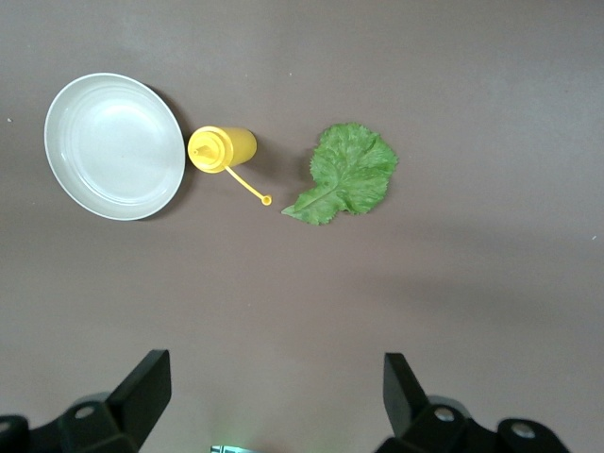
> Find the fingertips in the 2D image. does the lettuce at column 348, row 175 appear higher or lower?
Higher
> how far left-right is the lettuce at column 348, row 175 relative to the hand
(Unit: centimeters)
Right 7.5 centimeters
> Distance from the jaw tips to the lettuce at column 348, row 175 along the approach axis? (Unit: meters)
About 0.347 meters
